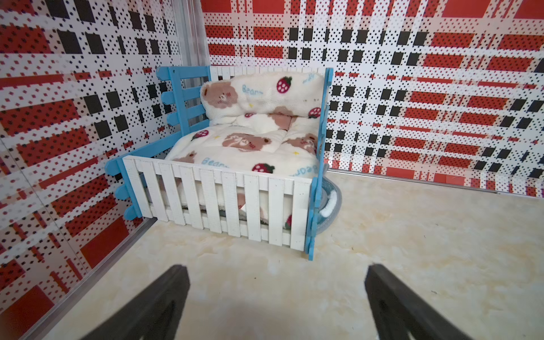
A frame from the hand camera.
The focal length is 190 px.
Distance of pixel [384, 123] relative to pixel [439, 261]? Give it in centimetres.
29.7 centimetres
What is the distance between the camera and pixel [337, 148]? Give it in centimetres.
51.1 centimetres
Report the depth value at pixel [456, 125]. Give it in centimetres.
43.7 centimetres
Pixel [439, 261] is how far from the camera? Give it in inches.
10.7 inches
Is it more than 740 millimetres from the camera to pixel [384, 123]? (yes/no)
no
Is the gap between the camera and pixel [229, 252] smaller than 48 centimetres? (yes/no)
yes
